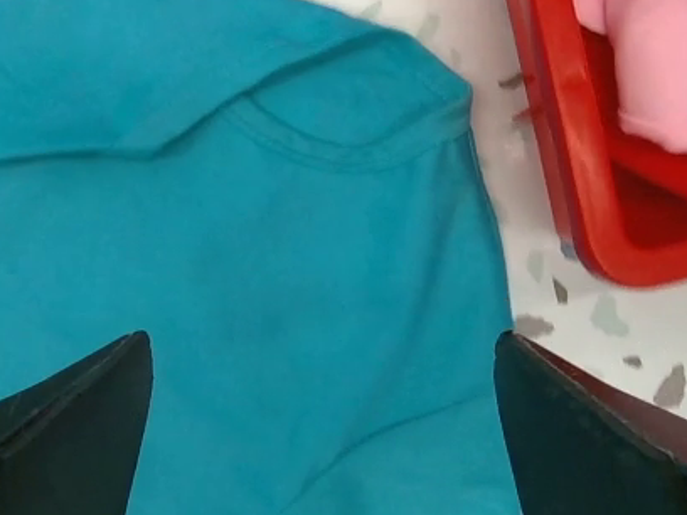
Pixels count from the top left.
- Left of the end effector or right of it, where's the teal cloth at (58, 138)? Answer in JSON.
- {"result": "left"}
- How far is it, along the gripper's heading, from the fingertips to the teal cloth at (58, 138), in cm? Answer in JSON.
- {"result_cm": 15}
